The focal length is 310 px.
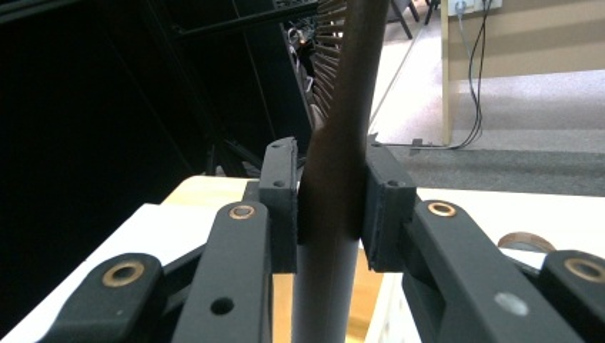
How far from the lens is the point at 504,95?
172.1cm

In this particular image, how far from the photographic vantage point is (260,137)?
1483 mm

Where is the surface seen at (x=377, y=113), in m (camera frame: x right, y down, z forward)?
(0.477, -0.364, 1.961)

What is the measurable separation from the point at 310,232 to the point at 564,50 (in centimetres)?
144.7

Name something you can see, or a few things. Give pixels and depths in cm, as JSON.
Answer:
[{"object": "comb", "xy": [350, 107], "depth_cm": 8.1}]

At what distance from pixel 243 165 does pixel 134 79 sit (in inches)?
24.33

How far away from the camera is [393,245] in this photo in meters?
0.08

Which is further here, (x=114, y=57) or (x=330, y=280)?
(x=114, y=57)

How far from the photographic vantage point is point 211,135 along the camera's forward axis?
1.40 metres

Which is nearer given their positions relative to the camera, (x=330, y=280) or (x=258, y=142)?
(x=330, y=280)

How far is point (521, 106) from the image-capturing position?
5.238 feet

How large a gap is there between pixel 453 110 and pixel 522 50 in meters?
0.40

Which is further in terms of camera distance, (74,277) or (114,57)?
(114,57)

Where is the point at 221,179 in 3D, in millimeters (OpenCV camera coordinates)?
(-146, 15, 566)

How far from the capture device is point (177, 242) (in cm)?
43.1

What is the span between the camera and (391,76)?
2.36m

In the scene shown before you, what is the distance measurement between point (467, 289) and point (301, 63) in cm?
163.9

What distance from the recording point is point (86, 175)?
1002 mm
